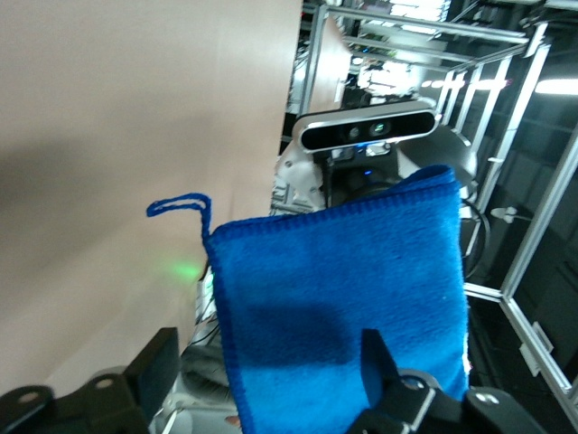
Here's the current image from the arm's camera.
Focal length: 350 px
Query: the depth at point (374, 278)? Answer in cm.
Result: 16.1
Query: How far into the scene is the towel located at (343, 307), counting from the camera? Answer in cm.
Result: 16.2
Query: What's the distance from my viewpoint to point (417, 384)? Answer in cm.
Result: 10.7
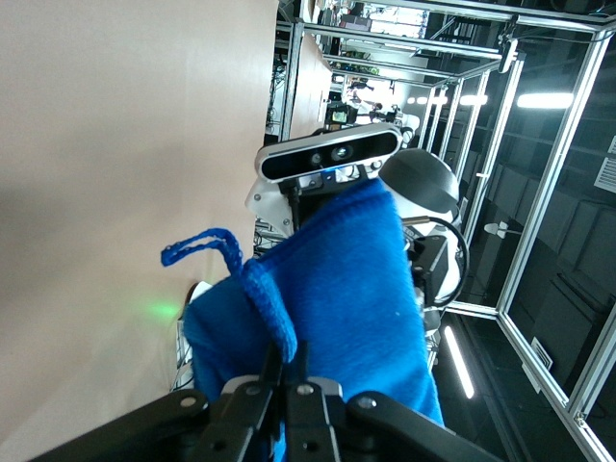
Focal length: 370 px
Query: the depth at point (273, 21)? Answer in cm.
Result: 143.8
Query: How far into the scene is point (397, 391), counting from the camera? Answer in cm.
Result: 15.6
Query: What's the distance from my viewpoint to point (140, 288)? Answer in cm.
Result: 74.1
